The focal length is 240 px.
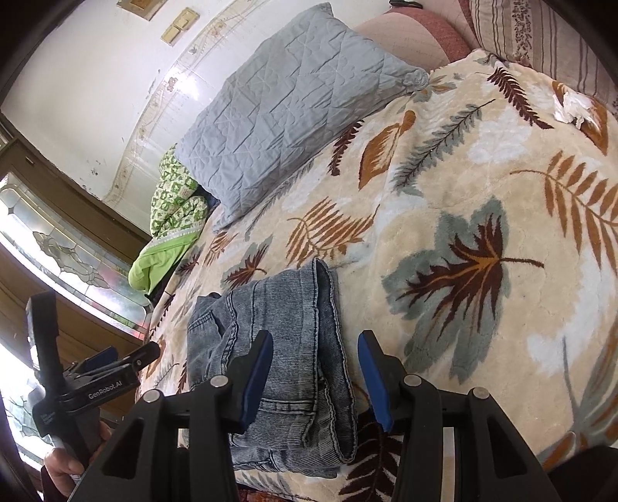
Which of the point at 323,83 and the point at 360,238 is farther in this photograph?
the point at 323,83

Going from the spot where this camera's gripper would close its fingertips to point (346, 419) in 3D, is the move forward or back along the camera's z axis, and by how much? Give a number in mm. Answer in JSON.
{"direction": "forward", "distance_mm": 20}

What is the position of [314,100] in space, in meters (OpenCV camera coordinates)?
(0.003, -0.358, 0.401)

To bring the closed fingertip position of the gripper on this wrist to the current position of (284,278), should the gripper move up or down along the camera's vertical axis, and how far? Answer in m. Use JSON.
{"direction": "up", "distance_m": 0.031}

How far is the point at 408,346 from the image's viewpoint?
16.6 cm

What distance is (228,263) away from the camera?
0.491 m

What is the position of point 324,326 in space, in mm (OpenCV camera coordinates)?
(10, 47, 204)

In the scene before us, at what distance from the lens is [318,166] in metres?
0.447

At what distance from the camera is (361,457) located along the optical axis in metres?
0.143

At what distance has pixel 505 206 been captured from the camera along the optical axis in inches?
6.31

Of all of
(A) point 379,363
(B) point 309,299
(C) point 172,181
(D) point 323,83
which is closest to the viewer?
(A) point 379,363

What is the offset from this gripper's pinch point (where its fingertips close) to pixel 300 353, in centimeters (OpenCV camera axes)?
(-1.2, 3.3, 6.6)

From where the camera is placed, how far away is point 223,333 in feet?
0.915

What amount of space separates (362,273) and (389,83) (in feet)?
1.377

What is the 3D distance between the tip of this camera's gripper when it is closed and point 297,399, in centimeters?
8.2

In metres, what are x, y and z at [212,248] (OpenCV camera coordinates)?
(-0.272, -0.066, 0.599)

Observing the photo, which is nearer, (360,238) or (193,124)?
(360,238)

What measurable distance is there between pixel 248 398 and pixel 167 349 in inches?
22.29

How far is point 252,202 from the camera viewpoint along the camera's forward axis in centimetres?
54.9

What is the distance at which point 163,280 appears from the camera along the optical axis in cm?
72.5

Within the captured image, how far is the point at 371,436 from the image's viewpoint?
0.147m

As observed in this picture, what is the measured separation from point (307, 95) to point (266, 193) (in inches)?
9.89

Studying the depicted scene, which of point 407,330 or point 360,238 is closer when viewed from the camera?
point 407,330

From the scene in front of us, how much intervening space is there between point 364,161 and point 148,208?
1342 millimetres

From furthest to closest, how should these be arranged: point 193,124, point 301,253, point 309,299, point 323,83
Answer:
point 193,124 > point 323,83 > point 301,253 > point 309,299

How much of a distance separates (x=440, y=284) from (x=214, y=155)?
612 millimetres

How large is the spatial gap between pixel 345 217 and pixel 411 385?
0.269 m
